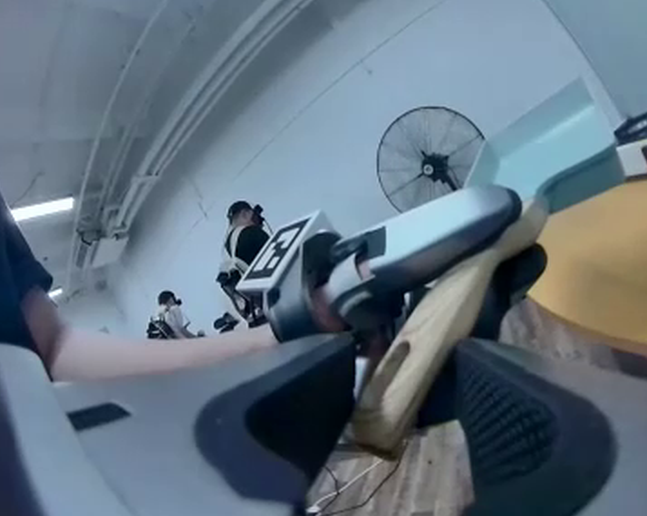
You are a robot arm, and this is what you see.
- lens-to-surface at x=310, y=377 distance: 9.1 cm
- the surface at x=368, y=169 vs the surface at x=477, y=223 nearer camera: the surface at x=477, y=223
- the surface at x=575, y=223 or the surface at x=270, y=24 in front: the surface at x=575, y=223
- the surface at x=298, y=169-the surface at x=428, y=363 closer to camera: the surface at x=428, y=363
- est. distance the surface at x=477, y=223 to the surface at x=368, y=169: 222.4 cm
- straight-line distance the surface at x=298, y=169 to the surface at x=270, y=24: 129.4 cm
